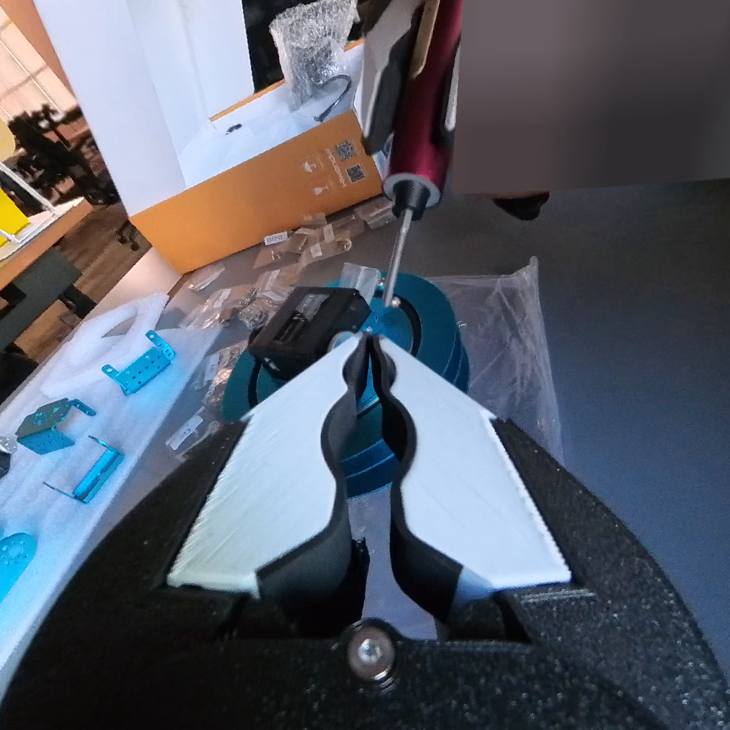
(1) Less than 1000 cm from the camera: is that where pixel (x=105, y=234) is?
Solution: Yep
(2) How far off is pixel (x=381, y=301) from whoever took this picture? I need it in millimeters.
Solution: Around 214 mm.
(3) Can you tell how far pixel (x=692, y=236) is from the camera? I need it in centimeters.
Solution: Pixel (x=692, y=236) sits about 26 cm away.
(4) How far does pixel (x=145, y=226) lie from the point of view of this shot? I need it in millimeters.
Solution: That's 503 mm.
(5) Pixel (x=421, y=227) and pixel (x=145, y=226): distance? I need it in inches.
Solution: Close to 13 in.
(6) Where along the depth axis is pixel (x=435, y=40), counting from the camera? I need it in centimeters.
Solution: The camera is 14 cm from pixel (x=435, y=40).
